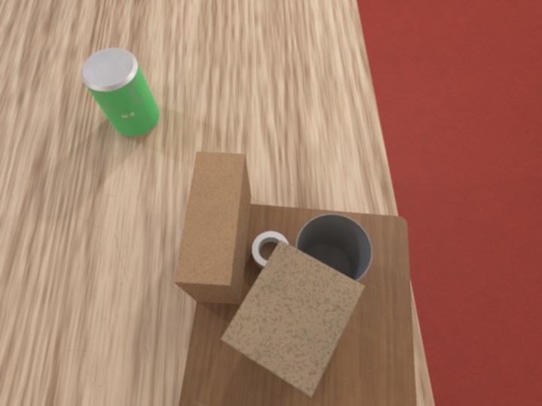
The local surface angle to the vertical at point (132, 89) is 0 degrees.
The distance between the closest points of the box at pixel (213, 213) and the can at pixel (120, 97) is 14.7 cm.
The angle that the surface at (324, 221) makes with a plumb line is 2 degrees.
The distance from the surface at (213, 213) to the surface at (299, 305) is 15.5 cm.
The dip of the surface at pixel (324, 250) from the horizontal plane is 0 degrees.
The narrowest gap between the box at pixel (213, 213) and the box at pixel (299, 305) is 3.0 cm.
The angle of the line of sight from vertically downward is 24 degrees.
